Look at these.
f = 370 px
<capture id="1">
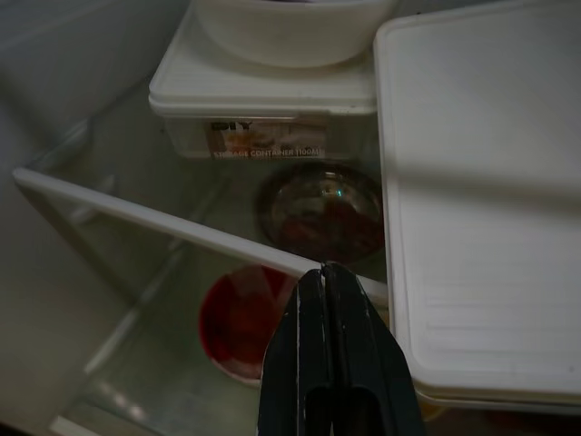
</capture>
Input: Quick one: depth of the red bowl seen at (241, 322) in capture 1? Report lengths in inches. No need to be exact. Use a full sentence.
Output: The red bowl seen at (241, 322) in capture 1 is at a depth of 14 inches.
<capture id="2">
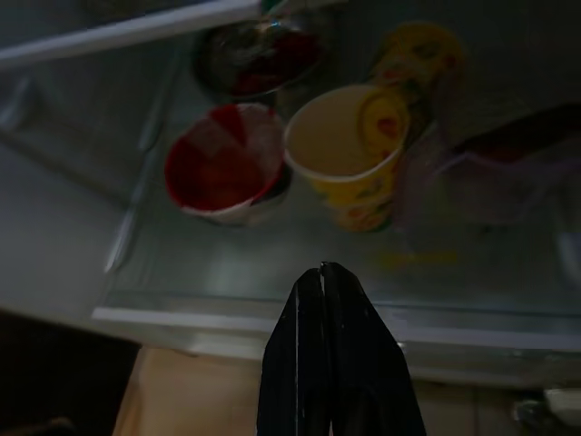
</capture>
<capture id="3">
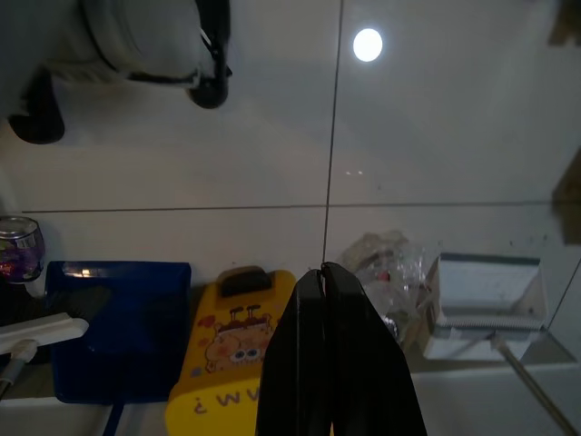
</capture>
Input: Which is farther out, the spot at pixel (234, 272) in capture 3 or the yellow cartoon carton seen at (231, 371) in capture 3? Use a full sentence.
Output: Comparing the yellow cartoon carton seen at (231, 371) in capture 3 and the spot at pixel (234, 272) in capture 3, the more distant object is the spot at pixel (234, 272) in capture 3.
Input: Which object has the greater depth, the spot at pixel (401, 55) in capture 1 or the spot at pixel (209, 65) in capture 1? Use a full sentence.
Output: Of the spot at pixel (401, 55) in capture 1 and the spot at pixel (209, 65) in capture 1, the one sitting further away is the spot at pixel (209, 65) in capture 1.
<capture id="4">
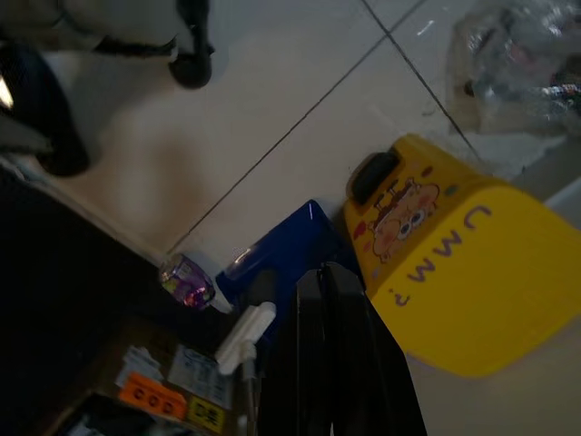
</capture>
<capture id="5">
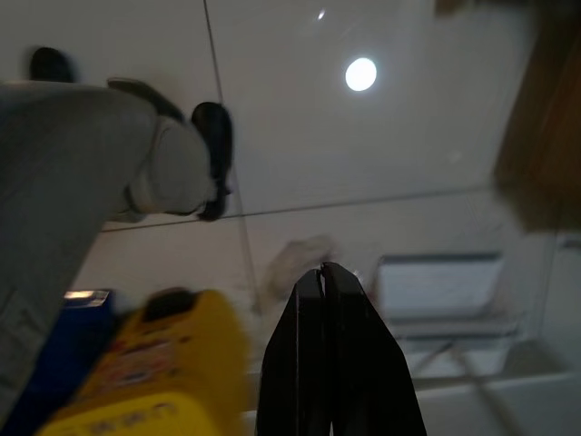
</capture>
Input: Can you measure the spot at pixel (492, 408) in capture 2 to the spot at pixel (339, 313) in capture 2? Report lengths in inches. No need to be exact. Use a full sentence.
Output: A string stretched from the spot at pixel (492, 408) in capture 2 to the spot at pixel (339, 313) in capture 2 would measure 20 inches.
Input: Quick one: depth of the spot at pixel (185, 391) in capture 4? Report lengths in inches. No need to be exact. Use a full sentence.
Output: Along the camera's viewing axis, the spot at pixel (185, 391) in capture 4 is 27 inches out.
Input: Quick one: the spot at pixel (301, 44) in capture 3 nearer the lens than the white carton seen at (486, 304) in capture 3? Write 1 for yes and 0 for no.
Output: 1
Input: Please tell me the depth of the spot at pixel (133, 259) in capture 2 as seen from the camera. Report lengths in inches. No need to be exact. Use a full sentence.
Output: The spot at pixel (133, 259) in capture 2 appears at a camera distance of 17 inches.
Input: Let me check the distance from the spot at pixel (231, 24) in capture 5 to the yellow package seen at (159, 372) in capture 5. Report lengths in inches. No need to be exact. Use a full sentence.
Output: The estimated distance from the yellow package seen at (159, 372) in capture 5 to the spot at pixel (231, 24) in capture 5 is 21 inches.
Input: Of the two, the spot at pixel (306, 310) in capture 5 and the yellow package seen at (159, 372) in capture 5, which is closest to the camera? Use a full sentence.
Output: Checking the spot at pixel (306, 310) in capture 5 against the yellow package seen at (159, 372) in capture 5, the one with less depth is the spot at pixel (306, 310) in capture 5.
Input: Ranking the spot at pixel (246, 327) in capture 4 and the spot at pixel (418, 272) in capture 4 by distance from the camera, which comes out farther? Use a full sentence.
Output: Between the spot at pixel (246, 327) in capture 4 and the spot at pixel (418, 272) in capture 4, the more distant from the lens is the spot at pixel (246, 327) in capture 4.
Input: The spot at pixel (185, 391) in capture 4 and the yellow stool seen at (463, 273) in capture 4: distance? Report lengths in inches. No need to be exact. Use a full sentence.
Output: The distance of the spot at pixel (185, 391) in capture 4 from the yellow stool seen at (463, 273) in capture 4 is about 21 inches.
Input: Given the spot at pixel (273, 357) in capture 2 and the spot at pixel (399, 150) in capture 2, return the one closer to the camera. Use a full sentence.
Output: Of the spot at pixel (273, 357) in capture 2 and the spot at pixel (399, 150) in capture 2, nearest the camera position is the spot at pixel (273, 357) in capture 2.
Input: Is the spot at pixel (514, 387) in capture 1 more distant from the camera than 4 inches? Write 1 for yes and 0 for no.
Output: 1
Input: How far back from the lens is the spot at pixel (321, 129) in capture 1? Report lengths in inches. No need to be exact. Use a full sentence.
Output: Looking through the camera, the spot at pixel (321, 129) in capture 1 is about 10 inches away.
